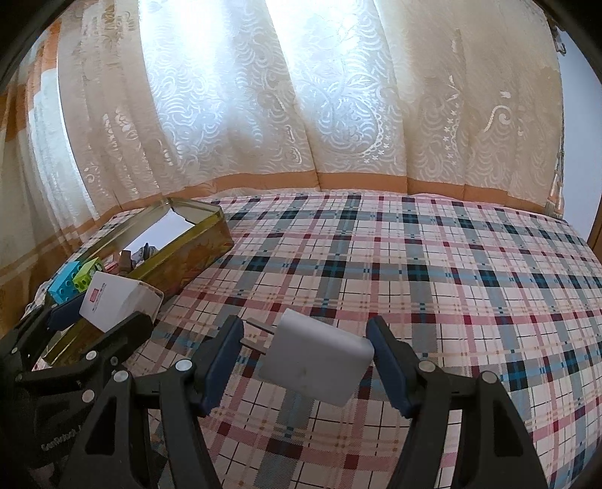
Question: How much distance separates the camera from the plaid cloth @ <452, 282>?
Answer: That's 18.6 cm.

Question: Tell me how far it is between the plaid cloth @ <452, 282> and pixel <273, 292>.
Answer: My estimate is 17.0 cm.

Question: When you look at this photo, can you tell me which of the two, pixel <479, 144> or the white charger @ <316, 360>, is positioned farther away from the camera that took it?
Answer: Pixel <479, 144> is the more distant one.

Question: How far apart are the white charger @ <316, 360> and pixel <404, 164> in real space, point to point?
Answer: Roughly 32.2 cm.

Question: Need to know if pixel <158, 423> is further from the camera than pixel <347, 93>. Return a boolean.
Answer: false

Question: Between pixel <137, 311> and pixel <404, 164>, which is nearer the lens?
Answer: The nearer one is pixel <137, 311>.

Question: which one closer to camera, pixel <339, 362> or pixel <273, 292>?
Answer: Pixel <339, 362> is closer to the camera.

